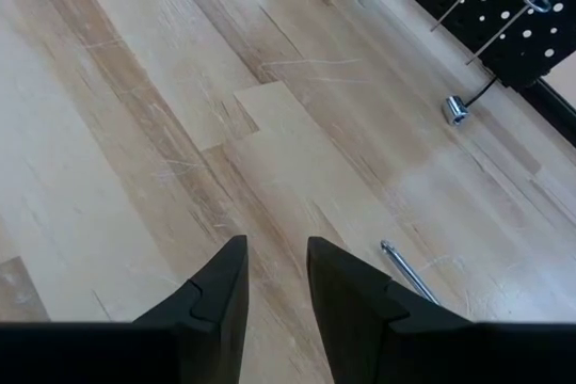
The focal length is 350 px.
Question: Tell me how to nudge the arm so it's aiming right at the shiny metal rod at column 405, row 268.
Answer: Right: 7.7 cm and down: 5.1 cm

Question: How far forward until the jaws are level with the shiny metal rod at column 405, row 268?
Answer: Approximately 6.9 cm

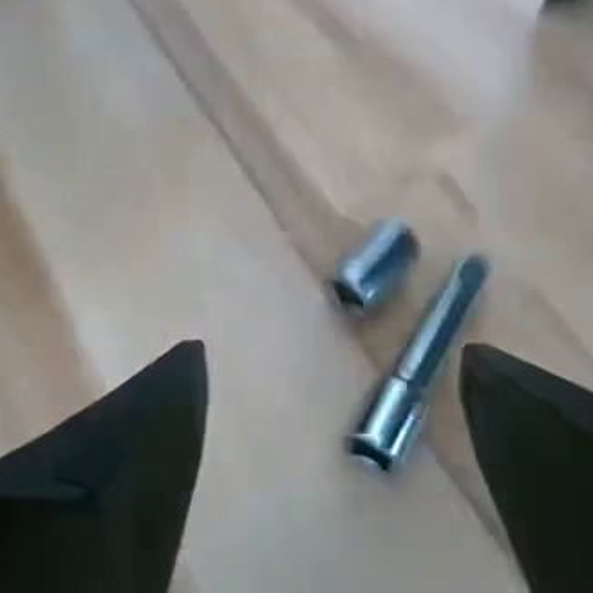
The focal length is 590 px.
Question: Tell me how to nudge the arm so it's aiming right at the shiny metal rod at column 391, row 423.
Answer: Right: 1.6 cm and down: 3.1 cm

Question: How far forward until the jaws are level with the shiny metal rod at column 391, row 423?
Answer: Approximately 2.6 cm

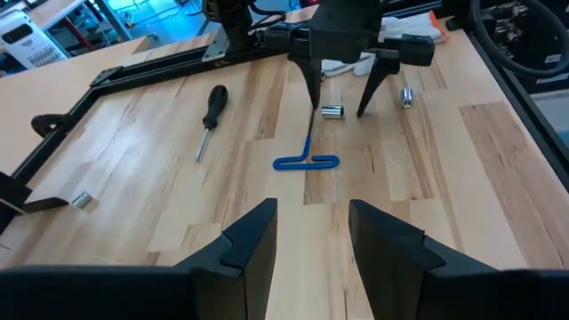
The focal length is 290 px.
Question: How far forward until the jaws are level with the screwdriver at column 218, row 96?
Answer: Approximately 37.1 cm

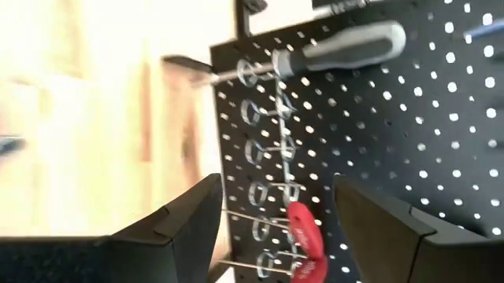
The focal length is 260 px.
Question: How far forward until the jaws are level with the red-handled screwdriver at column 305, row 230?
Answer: Approximately 8.9 cm

